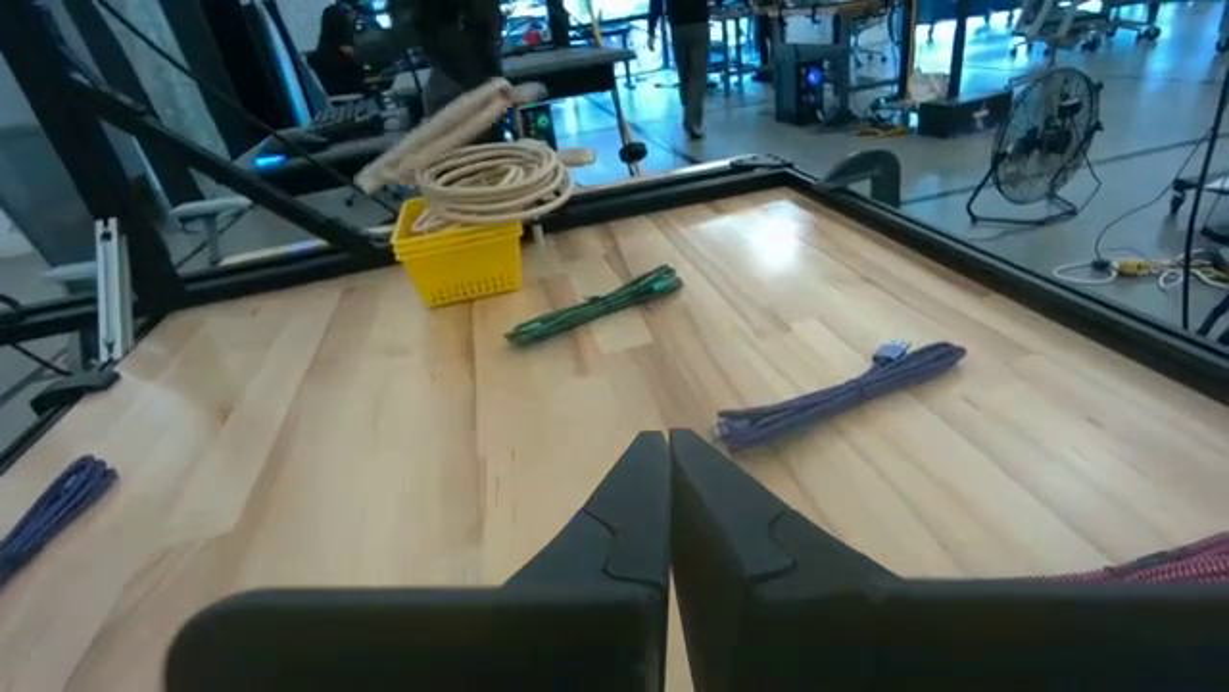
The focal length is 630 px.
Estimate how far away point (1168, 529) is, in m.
0.265
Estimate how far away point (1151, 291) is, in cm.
211.1
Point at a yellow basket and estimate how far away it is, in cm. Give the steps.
Position in the image: (457, 260)
Edges: (394, 252), (519, 252)
Size in pixels = 519 - 394 = 125 px
Actual size ~ 10.8 cm
Distance from the camera = focal length * actual size / size in pixels = 630 * 10.8 / 125 = 54.4 cm
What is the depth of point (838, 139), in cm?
435.9
